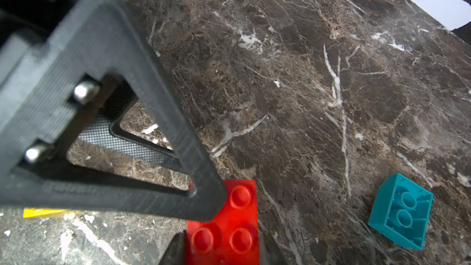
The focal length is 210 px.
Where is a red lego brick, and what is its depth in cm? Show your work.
Location: (222, 241)
Endpoints: (186, 242), (258, 242)
Apparent size = 258 - 186 = 72 px
Actual size ≈ 3.0 cm
Depth = focal length * actual size / apparent size = 210 * 3.0 / 72 = 8.8 cm
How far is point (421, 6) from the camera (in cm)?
32.0
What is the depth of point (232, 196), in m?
0.092
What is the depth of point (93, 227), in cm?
17.6
